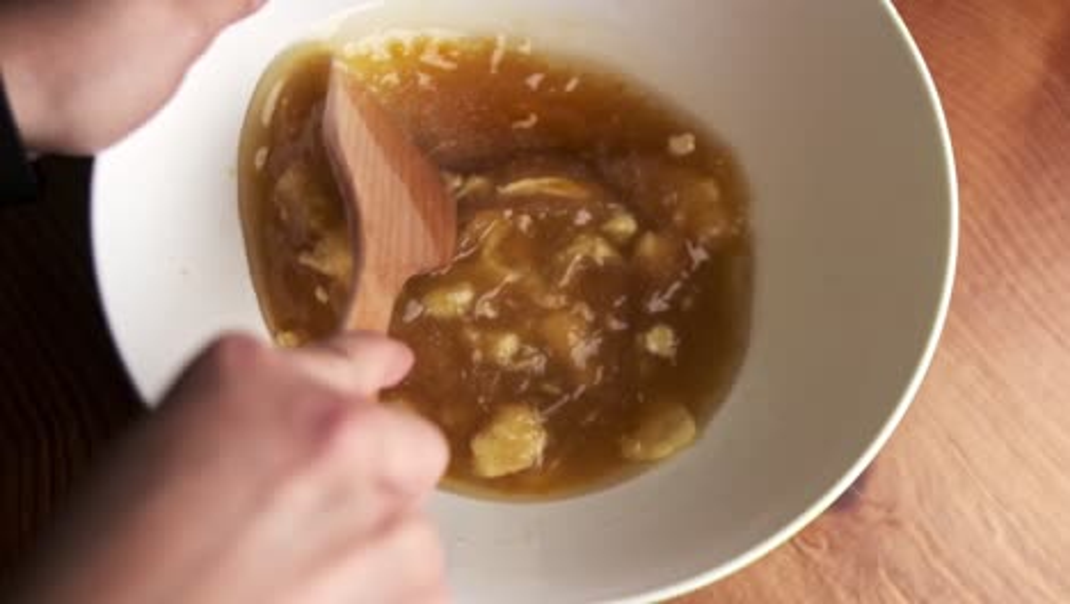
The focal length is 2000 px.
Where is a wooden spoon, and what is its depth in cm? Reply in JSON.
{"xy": [382, 200], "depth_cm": 59.0}
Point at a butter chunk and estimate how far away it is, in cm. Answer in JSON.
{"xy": [508, 442], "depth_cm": 60.2}
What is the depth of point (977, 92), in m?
0.644
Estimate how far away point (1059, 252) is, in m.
0.631
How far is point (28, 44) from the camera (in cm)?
56.6
